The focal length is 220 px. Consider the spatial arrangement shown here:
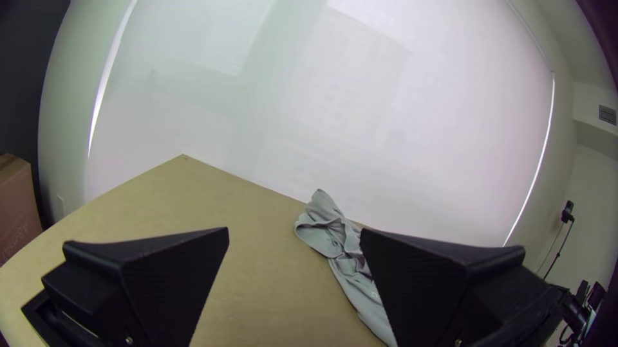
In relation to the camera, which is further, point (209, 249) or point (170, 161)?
point (170, 161)

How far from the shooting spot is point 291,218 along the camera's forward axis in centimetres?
47.3

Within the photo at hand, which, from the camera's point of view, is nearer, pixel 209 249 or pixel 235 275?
pixel 209 249

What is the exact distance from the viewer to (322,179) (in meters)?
0.58

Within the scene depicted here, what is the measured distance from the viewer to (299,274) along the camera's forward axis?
0.31 metres

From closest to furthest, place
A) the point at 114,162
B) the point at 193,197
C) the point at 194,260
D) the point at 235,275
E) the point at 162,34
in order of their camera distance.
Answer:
the point at 194,260 < the point at 235,275 < the point at 193,197 < the point at 162,34 < the point at 114,162

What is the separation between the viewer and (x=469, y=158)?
587 millimetres

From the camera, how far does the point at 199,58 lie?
1.566 feet

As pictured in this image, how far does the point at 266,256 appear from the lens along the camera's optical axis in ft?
1.04

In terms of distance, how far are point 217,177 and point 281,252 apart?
26.3 cm

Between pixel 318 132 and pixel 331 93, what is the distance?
10.6 centimetres

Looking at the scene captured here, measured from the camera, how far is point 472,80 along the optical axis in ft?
1.68

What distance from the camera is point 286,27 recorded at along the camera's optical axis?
1.534 feet

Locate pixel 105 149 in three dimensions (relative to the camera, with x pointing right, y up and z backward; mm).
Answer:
(-612, 88, -523)

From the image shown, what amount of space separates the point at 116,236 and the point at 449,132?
81.6cm

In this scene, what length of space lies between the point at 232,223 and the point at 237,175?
227 millimetres

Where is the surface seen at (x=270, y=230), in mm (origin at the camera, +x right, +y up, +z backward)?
(-45, -98, -391)
